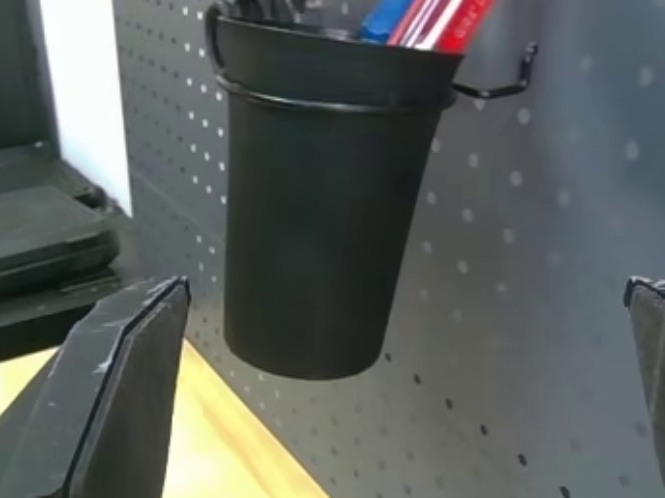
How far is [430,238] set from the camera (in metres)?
0.352

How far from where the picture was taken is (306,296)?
26.2 cm

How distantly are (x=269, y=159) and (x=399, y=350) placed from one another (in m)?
0.177

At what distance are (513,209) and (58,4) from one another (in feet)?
3.584

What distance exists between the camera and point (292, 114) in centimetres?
23.8

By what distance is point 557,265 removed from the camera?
0.290 meters

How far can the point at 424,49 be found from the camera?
23.4 cm

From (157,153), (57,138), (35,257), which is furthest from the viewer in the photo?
(57,138)

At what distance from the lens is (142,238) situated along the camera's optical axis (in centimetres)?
71.6

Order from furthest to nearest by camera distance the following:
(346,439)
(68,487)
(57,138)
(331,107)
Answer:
(57,138)
(346,439)
(331,107)
(68,487)

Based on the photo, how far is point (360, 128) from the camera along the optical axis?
23.8 centimetres

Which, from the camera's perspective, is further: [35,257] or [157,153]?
[35,257]

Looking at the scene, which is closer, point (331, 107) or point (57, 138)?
point (331, 107)

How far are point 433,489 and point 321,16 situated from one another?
24.9cm

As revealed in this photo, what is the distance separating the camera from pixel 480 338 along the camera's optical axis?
337mm

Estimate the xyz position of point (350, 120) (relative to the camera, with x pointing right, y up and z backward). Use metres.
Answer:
(0.006, 0.040, -0.237)

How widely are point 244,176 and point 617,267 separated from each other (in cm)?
13.3

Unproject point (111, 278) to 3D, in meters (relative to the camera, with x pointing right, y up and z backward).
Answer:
(-0.290, -0.039, -1.013)

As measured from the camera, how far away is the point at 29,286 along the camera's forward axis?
3.181 feet

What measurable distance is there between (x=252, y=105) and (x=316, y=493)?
332 millimetres

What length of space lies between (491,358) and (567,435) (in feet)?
0.154

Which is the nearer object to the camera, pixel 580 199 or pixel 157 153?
pixel 580 199

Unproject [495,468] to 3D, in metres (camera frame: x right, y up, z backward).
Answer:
(0.075, -0.100, -0.347)
